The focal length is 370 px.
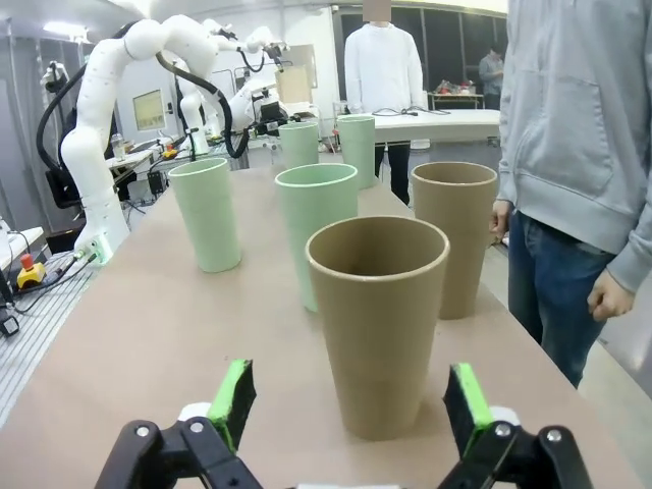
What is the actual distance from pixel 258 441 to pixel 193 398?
0.308ft

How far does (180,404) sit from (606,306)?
1.962 feet

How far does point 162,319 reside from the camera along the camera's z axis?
0.481 metres

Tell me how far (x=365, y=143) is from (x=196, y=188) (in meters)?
0.425

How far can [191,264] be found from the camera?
0.635 metres

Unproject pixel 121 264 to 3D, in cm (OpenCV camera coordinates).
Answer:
(-42.1, 2.1, 72.1)

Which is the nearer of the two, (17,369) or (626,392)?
(17,369)

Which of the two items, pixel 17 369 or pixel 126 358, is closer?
pixel 126 358

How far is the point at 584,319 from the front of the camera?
55.3 centimetres

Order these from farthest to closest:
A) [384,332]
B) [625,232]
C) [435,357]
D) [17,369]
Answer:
[17,369] → [625,232] → [435,357] → [384,332]

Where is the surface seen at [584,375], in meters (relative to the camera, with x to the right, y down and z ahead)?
(1.035, 0.472, 1.136)

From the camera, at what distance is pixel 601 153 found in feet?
1.421

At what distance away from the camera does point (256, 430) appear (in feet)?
0.923

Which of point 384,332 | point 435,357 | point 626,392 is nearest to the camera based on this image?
point 384,332

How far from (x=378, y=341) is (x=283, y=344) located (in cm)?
20.0

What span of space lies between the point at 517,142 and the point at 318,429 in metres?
0.613

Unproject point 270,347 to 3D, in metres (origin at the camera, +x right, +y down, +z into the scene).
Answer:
(-0.051, 0.098, 0.378)

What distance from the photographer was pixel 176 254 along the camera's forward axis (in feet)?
2.293

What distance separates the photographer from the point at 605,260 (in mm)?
491

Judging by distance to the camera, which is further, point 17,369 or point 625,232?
point 17,369

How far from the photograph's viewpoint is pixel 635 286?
41.5 cm

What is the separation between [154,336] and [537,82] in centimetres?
72.2

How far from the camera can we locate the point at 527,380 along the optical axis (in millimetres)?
251
